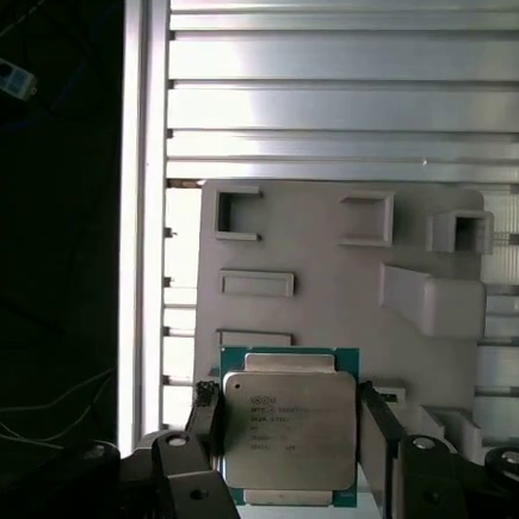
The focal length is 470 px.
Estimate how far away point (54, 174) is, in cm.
122.4
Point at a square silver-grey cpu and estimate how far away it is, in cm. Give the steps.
Location: (292, 416)
Endpoints: (289, 354), (289, 489)
Size in pixels = 489 - 354 = 135 px
Actual size ≈ 4.2 cm
Depth = focal length * actual size / size in pixels = 470 * 4.2 / 135 = 14.6 cm
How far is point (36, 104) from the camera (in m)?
1.224
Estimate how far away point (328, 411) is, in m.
0.148
